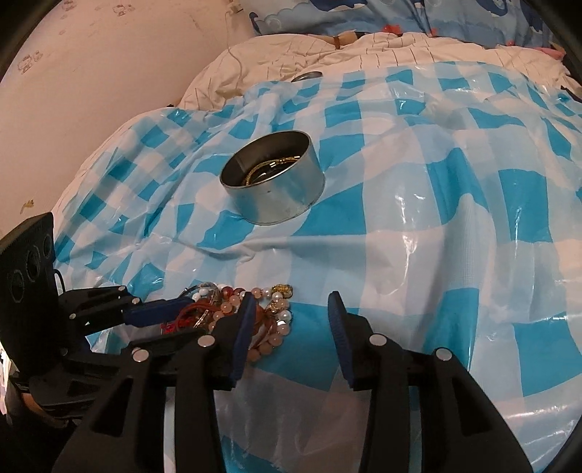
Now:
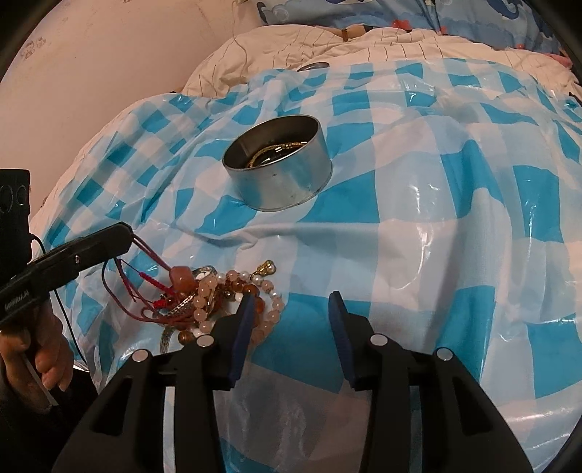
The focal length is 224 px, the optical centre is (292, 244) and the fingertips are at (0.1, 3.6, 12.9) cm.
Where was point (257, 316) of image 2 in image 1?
[257, 324]
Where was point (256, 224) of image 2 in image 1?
[253, 238]
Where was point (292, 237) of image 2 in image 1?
[287, 250]
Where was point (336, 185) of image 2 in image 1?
[328, 198]
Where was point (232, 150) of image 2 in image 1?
[229, 167]
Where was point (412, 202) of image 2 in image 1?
[398, 212]
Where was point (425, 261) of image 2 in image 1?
[411, 267]
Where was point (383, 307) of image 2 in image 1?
[371, 313]
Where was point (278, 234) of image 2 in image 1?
[274, 247]
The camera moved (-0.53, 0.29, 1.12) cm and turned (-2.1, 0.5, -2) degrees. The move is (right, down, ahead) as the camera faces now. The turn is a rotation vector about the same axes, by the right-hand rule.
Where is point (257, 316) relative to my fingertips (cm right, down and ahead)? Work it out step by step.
Match in image 1: (257, 324)
Lens distortion: small
With the camera's turn undone = (257, 324) rotated by (2.1, -0.5, 2) degrees = (253, 314)
Disparity in x = 253 − 257 = -4 px, too small to triangulate
Depth ≈ 13.8 cm
Right of the camera ≈ -2.2 cm
Down from the camera ≈ 4.6 cm
From the fingertips = (right, down, depth) − fingertips = (-2.2, 4.6, 13.8) − (0.1, 3.6, 12.9) = (-2.3, 1.0, 0.9) cm
Between the fingers? maybe
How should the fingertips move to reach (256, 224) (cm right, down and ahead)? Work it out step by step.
Match in image 1: (253, 238)
Lens distortion: small
With the camera's turn undone = (253, 238) rotated by (2.1, -0.5, 2) degrees = (251, 228)
Disparity in x = 251 − 256 = -5 px, too small to triangulate
Depth ≈ 17.2 cm
Right of the camera = (x − centre x) × depth / focal length = (256 − 292) × 17.2 / 224 = -2.8 cm
Down from the camera = (y − centre y) × depth / focal length = (224 − 244) × 17.2 / 224 = -1.5 cm
From the fingertips = (right, down, depth) − fingertips = (-2.8, -1.5, 17.2) − (0.1, 3.6, 12.9) = (-2.9, -5.1, 4.3) cm
Between the fingers? no
